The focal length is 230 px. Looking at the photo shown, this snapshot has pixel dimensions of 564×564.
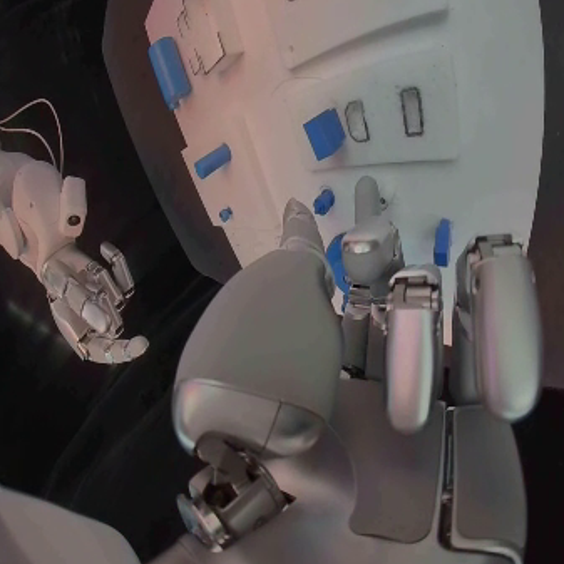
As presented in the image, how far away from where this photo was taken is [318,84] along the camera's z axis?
0.413ft

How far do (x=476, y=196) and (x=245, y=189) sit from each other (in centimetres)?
20.6

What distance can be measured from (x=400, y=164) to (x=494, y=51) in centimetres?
8.2

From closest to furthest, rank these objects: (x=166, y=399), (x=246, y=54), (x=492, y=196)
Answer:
1. (x=492, y=196)
2. (x=246, y=54)
3. (x=166, y=399)

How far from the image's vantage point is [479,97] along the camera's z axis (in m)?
0.072

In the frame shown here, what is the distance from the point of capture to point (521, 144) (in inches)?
2.63

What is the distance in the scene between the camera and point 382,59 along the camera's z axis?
9.5 centimetres

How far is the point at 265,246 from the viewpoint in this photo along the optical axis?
27.9cm

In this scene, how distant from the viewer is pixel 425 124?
9.5 centimetres

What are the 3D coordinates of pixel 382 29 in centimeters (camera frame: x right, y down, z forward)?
(4.9, -10.8, 8.2)

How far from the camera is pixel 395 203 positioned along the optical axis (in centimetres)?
14.3

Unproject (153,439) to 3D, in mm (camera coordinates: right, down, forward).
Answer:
(-411, 393, 607)

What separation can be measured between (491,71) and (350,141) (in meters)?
0.094

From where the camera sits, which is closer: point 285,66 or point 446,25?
point 446,25

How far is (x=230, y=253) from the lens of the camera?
0.367 meters

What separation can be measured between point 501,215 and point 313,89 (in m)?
0.142

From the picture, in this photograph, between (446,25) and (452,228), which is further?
(452,228)

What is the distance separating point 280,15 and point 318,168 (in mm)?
95

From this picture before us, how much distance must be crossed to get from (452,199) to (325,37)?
0.381ft

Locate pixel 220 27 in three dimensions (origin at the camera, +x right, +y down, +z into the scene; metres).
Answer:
(-0.059, -0.158, 0.134)

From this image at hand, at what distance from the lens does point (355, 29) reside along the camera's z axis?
0.090 metres

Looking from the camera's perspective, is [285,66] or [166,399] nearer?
[285,66]

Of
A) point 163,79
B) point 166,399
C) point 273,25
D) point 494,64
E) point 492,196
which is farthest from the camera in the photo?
point 166,399
